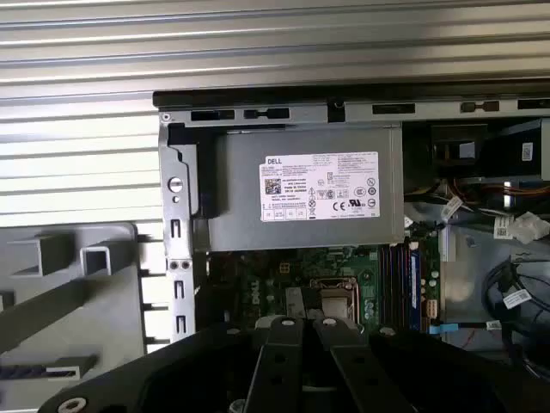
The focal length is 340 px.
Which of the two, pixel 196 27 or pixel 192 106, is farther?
pixel 196 27

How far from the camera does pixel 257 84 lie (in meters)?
0.365

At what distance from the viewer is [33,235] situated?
0.374 meters

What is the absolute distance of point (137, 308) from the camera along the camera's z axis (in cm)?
38.0

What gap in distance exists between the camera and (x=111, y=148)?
372 mm

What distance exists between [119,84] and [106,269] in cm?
20.4

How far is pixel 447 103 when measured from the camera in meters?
0.210

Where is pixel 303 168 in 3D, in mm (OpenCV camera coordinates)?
(18, -27, 222)

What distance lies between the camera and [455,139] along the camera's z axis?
0.728 ft

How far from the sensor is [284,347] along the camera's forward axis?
0.100 m

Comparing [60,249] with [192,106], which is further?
[60,249]

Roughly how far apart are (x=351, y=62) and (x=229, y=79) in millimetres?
132

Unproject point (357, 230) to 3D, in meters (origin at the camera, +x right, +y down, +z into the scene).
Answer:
(0.054, 0.013, 0.224)

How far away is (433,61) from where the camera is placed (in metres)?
0.360

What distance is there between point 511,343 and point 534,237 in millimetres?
158

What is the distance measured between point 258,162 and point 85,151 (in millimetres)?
252

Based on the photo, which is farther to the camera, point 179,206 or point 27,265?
point 27,265

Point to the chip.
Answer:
(337,303)
